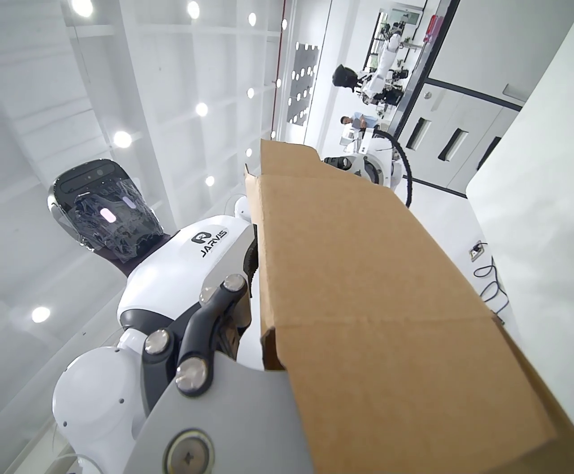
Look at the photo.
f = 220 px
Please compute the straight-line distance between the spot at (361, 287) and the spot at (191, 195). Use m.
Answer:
That's roughly 4.63 m.
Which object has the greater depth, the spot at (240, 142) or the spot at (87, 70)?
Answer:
That's the spot at (240, 142).
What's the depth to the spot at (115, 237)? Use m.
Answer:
The spot at (115, 237) sits about 0.42 m away.
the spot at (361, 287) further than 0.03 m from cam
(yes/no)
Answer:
yes
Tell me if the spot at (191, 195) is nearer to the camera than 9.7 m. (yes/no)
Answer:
yes
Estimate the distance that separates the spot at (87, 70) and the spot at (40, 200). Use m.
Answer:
That's roughly 1.65 m.
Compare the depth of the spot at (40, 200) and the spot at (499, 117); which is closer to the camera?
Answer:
The spot at (499, 117) is closest.
